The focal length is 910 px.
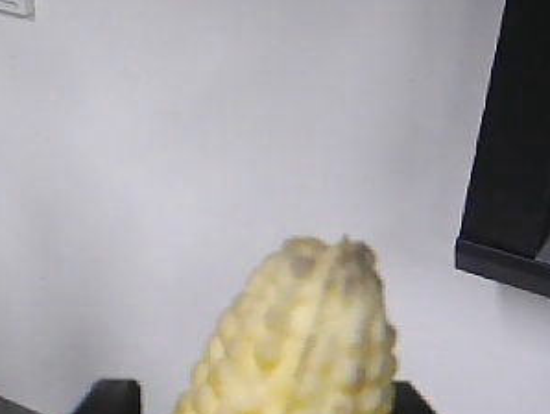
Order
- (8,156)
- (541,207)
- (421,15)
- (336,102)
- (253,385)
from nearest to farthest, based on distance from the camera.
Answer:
1. (253,385)
2. (541,207)
3. (421,15)
4. (336,102)
5. (8,156)

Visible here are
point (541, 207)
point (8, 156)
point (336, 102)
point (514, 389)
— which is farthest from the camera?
point (8, 156)

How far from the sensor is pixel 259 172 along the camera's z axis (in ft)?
1.829

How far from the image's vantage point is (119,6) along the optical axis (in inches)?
21.36

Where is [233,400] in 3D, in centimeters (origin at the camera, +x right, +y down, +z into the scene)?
(-0.4, 2.0, 9.5)

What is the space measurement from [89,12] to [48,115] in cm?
8.9

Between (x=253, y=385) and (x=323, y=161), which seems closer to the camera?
(x=253, y=385)

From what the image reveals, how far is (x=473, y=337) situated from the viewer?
0.548 m

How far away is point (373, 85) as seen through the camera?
49.6 centimetres

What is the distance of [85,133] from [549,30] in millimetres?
334

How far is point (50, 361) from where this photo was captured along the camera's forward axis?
0.739 meters

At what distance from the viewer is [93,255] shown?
659 mm

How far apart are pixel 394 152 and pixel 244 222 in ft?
0.390

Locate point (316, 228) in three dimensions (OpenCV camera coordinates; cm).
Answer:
(2.6, 1.3, 56.2)

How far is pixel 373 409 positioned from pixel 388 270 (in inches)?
18.16

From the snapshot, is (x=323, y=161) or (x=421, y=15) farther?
(x=323, y=161)

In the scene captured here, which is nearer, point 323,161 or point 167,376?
point 323,161

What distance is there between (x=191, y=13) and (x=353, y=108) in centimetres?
10.8

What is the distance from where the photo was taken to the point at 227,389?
9.6 cm

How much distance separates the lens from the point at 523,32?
37.0cm

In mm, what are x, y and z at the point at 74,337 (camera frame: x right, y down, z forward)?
(-157, 102, 712)

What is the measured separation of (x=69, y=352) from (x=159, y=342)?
9.5cm

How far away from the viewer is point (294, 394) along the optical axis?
9.4cm
